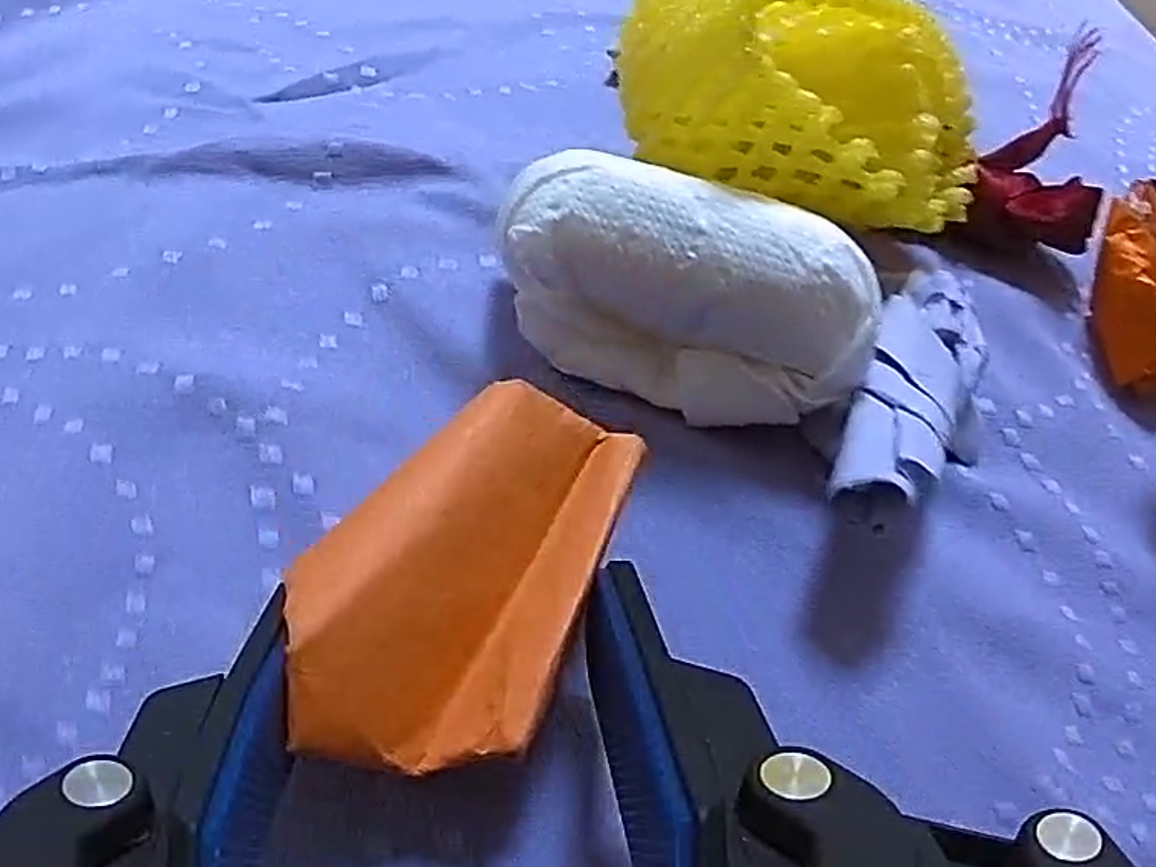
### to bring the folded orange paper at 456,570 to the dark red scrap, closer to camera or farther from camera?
Farther.

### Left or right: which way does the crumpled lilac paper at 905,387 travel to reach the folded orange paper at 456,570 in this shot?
Left.

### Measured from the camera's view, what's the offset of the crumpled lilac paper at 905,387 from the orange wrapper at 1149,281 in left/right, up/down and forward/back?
74 mm to the left; 22 mm down; 17 mm back.

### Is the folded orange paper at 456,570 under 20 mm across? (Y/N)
N.

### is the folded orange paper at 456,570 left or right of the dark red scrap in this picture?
Left.

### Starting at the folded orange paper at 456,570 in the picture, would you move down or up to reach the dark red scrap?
Up.

